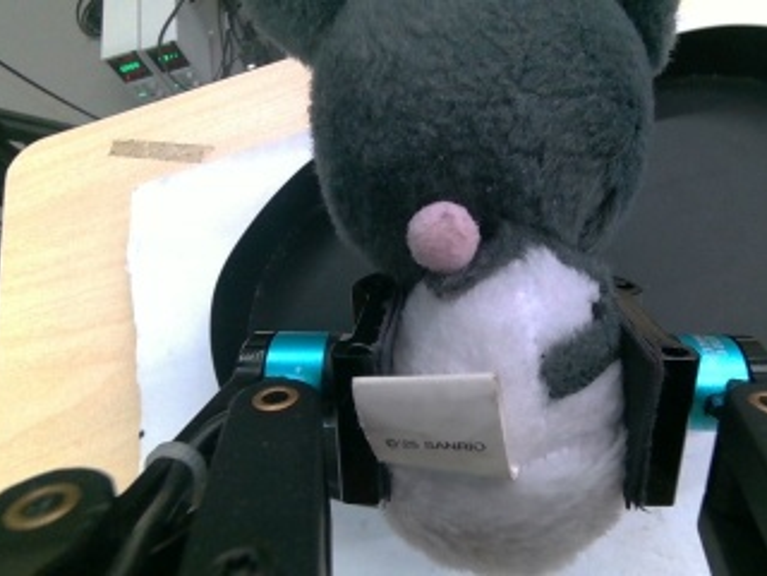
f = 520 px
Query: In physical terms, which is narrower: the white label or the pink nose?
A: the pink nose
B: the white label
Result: A
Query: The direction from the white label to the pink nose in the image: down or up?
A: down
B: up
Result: B
